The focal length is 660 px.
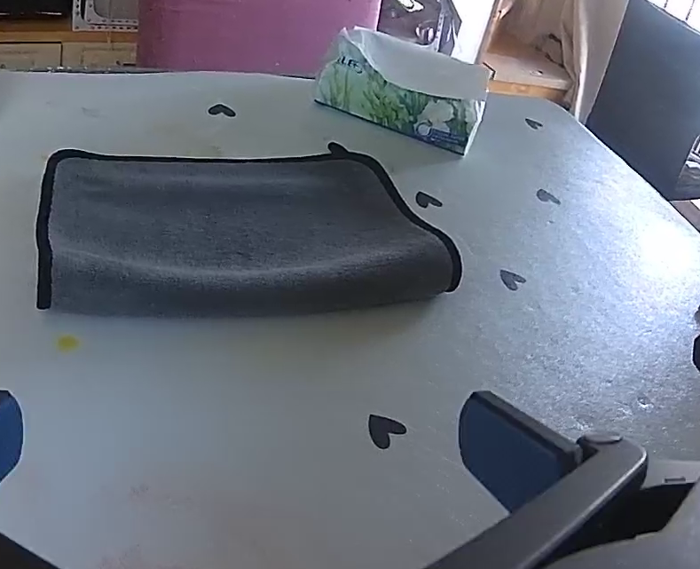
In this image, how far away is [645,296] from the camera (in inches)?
23.27

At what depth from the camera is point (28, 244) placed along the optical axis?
42.7 cm

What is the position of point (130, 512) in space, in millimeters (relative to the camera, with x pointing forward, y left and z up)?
(306, 106, -116)

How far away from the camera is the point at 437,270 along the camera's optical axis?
482 millimetres

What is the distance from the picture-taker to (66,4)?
1.849 meters

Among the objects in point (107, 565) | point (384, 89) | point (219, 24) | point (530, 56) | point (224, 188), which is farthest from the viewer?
point (530, 56)

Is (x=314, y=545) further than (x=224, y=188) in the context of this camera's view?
No

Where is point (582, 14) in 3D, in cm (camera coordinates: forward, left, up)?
(275.8, -111.8, 121.0)

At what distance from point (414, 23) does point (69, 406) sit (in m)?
2.317

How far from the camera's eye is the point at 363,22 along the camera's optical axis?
202.6 centimetres

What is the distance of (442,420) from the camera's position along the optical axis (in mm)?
413

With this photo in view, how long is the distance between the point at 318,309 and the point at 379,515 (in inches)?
6.21

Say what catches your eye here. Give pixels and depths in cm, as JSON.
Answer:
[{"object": "grey towel", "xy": [233, 229], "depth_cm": 48.6}, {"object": "tissue box", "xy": [406, 93], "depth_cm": 66.5}, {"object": "pale blue table", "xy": [153, 420], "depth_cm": 35.1}]

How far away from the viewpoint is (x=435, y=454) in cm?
39.0

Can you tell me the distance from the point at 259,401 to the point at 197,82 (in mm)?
428

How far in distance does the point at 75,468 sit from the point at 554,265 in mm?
440

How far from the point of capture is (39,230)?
415 mm
